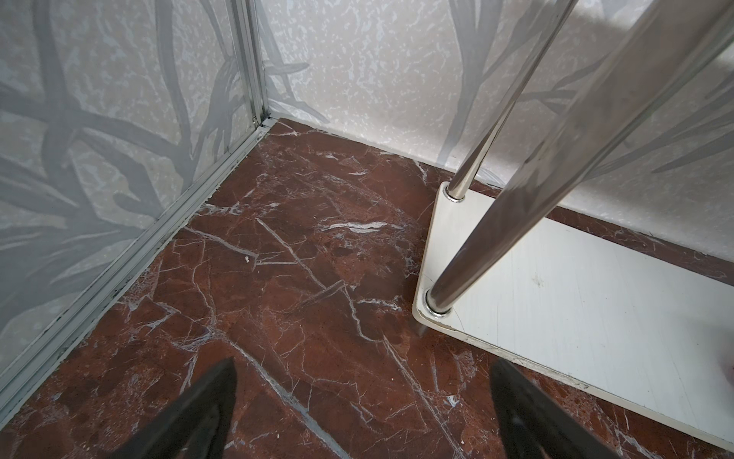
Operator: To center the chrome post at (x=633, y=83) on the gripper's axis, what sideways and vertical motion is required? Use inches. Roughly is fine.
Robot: 4 in to the right and 4 in up
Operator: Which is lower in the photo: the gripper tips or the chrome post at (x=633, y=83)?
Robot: the gripper tips
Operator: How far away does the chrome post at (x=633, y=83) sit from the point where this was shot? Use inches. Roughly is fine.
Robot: 4 in
